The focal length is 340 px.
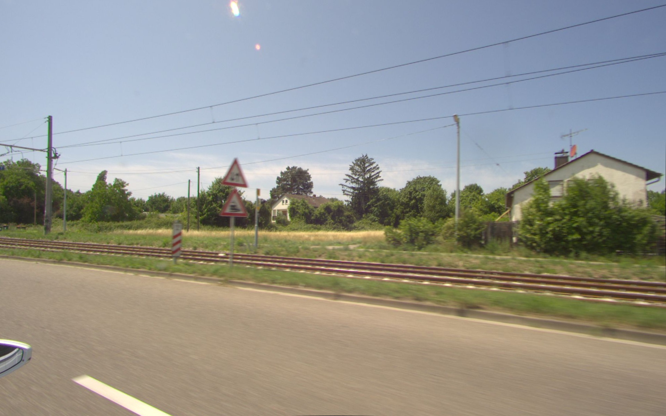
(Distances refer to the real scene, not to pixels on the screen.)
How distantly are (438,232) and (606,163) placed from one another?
540 inches

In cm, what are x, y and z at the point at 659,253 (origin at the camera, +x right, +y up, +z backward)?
(1662, -190, -1735)

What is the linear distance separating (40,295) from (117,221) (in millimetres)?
50460

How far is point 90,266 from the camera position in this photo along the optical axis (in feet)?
35.7

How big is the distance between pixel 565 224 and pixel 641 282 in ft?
23.3

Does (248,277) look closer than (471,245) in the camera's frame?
Yes

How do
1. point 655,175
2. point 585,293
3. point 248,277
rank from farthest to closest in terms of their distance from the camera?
1. point 655,175
2. point 585,293
3. point 248,277

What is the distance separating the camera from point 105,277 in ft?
29.0

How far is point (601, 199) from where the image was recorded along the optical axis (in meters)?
17.5

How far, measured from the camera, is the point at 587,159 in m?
25.1

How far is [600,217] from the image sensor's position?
17579mm

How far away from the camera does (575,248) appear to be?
18009 mm

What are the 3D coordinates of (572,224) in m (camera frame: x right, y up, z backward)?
(12.76, -0.51, -18.20)

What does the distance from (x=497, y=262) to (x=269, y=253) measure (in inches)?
432

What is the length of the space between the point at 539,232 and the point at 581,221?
6.49 ft

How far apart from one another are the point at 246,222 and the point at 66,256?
60.0 meters

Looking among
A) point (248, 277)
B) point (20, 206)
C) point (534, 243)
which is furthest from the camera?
point (20, 206)

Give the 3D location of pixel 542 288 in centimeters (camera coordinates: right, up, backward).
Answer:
(567, -193, -922)

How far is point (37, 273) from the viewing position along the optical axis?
955 cm

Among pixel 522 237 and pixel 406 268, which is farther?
pixel 522 237

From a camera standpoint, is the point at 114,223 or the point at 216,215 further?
the point at 216,215

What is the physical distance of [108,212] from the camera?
2128 inches

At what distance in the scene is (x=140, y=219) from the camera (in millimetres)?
55684
